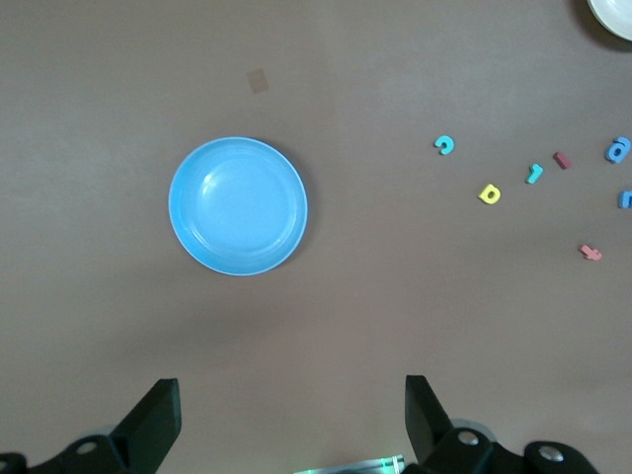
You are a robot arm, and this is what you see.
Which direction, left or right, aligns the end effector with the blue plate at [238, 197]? Left
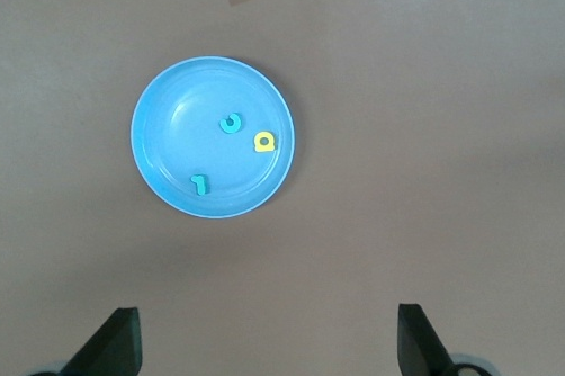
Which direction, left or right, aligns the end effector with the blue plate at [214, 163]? Left
